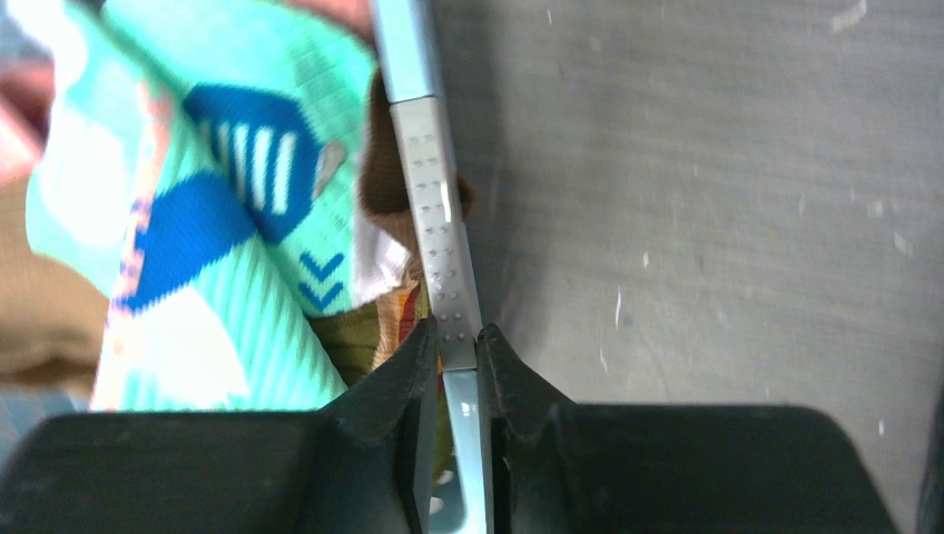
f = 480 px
Sideways adjustment for the mint sock at x=139, y=217? No need to be exact.
left 93 mm
The mint sock at x=139, y=217 — how far ahead of the fingertips along the approach axis? No need to be exact.
21 mm
